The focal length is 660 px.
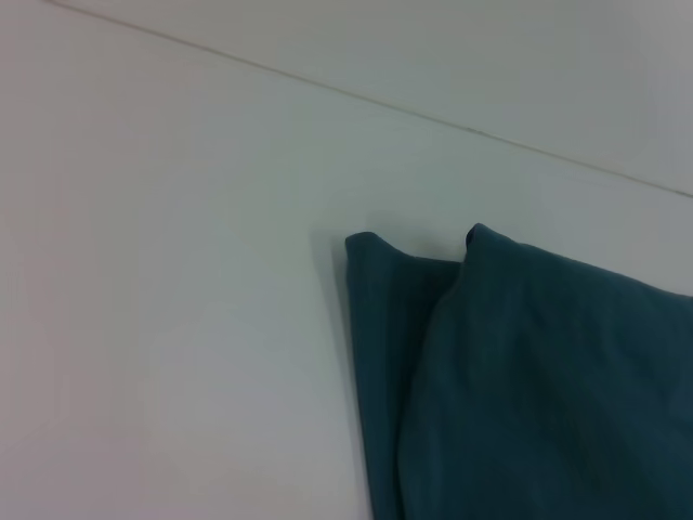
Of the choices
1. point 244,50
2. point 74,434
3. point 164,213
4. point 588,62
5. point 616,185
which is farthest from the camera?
point 588,62

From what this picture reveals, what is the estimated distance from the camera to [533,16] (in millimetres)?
451

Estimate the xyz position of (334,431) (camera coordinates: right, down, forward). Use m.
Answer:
(-0.002, 0.055, 0.216)

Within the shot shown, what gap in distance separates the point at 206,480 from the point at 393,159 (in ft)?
0.565

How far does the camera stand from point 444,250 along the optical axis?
284 mm

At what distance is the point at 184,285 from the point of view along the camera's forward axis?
225 millimetres

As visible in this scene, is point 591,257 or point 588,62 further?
point 588,62

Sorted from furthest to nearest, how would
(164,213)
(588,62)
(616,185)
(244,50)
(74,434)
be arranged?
(588,62), (616,185), (244,50), (164,213), (74,434)

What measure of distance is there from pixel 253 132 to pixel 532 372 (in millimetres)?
149

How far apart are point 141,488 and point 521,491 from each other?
12.3cm

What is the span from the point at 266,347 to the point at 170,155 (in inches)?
3.43

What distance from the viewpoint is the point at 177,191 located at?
0.247 metres

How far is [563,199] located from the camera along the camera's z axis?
1.119 ft

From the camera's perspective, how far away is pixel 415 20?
15.21 inches

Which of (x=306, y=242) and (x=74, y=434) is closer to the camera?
(x=74, y=434)

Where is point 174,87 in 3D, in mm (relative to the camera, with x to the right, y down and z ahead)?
(-69, -74, 278)

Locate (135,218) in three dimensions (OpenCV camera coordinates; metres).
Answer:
(-0.072, -0.016, 0.233)

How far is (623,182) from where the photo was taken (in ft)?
1.226

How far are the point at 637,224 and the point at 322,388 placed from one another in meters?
0.219

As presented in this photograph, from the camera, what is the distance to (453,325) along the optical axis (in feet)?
0.814

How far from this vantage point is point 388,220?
282 millimetres

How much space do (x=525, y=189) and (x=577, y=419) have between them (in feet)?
0.435

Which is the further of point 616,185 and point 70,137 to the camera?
point 616,185
